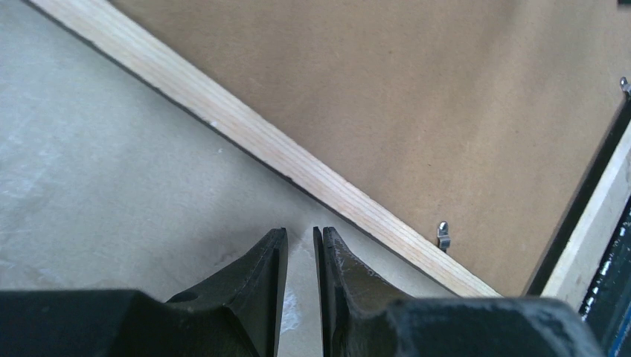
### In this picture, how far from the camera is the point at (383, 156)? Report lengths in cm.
16.6 cm

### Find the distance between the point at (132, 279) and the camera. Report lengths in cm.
13.2 cm

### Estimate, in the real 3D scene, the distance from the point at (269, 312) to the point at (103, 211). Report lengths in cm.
8.0 cm

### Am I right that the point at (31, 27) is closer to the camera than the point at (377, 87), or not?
Yes

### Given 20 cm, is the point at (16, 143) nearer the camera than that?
Yes

